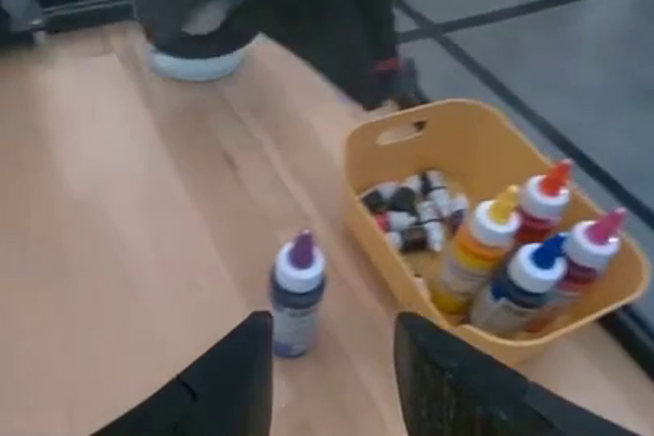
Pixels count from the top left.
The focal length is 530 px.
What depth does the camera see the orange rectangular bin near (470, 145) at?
Close to 45.2 centimeters.
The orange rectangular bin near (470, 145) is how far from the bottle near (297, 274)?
It's about 23.9 centimeters.
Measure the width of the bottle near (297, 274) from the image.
I'd say 3.1 centimeters.
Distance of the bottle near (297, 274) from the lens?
Close to 30.1 centimeters.
